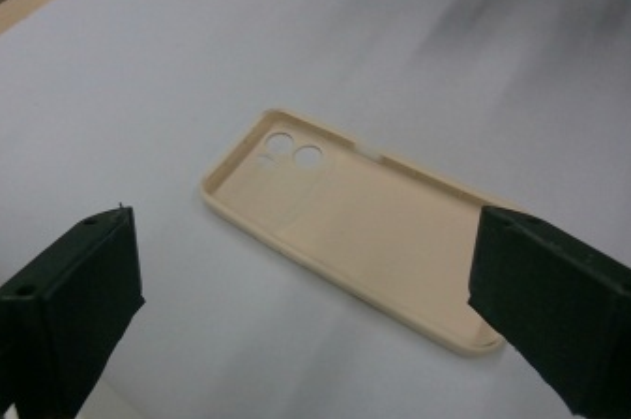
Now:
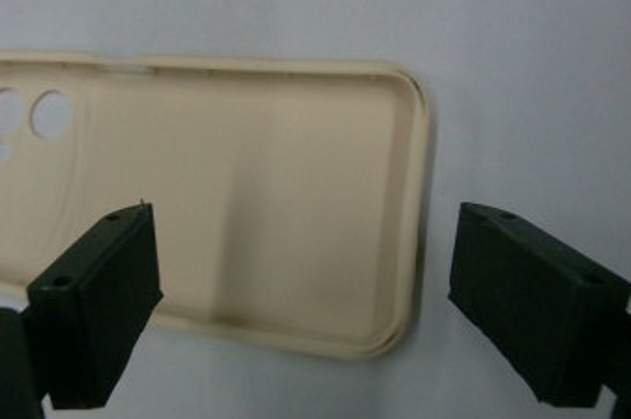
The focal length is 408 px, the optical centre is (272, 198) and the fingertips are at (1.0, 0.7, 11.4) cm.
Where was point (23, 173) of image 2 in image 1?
[276, 177]
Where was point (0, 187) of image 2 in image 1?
[258, 178]
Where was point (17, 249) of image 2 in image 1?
[256, 213]
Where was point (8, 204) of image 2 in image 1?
[260, 188]
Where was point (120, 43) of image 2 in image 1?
[367, 141]
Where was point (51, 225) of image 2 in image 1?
[283, 210]
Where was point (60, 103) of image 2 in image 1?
[316, 154]
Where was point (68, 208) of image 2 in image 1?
[297, 206]
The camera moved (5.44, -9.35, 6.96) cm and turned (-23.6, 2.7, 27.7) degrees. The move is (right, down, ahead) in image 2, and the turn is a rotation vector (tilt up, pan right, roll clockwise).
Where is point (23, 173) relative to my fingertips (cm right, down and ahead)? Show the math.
Match in image 1: (276, 177)
Lens distortion: small
Without the rotation = (276, 177) rotated by (23.6, -2.7, -27.7) degrees = (202, 7)
Parallax in x = 202 - 23 = 179 px
Pixels from centre = 202 - 272 = -70 px
Depth = (focal length × move right - pixels from centre × move ahead) / parallax = (408 × 5.44 - (-70) × 6.96) / 179 = (2219.52 - (-487.2)) / 179 = 2706.72 / 179 = 15.1 cm
Right of the camera = (x - centre x) × depth / focal length = (23 - 272) × 15.1 / 408 = -9.2 cm
Down from the camera = (y - centre y) × depth / focal length = (173 - 198) × 15.1 / 408 = -0.9 cm
From the fingertips = (right, down, depth) - fingertips = (-9.2, -0.9, 15.1) - (1.0, 0.7, 11.4) = (-10.2, -1.6, 3.7) cm
Between the fingers? no
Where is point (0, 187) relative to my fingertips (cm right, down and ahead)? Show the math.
Match in image 1: (258, 178)
Lens distortion: small
Without the rotation = (258, 178) rotated by (23.6, -2.7, -27.7) degrees = (185, 18)
Parallax in x = 185 - 0 = 185 px
Pixels from centre = 185 - 272 = -87 px
Depth = (focal length × move right - pixels from centre × move ahead) / parallax = (408 × 5.44 - (-87) × 6.96) / 185 = (2219.52 - (-605.52)) / 185 = 2825.04 / 185 = 15.3 cm
Right of the camera = (x - centre x) × depth / focal length = (0 - 272) × 15.3 / 408 = -10.2 cm
Down from the camera = (y - centre y) × depth / focal length = (187 - 198) × 15.3 / 408 = -0.4 cm
From the fingertips = (right, down, depth) - fingertips = (-10.2, -0.4, 15.3) - (1.0, 0.7, 11.4) = (-11.2, -1.1, 3.9) cm
Between the fingers? no
